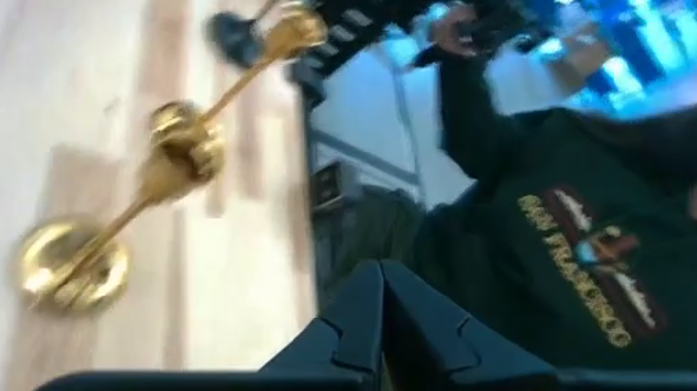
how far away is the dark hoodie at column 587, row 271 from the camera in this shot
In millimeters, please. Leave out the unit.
555
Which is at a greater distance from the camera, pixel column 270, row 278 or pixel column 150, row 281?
pixel column 270, row 278
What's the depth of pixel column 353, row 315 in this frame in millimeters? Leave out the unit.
74
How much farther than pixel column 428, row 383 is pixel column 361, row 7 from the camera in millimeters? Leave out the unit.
725
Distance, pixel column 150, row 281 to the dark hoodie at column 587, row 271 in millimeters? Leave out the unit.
498
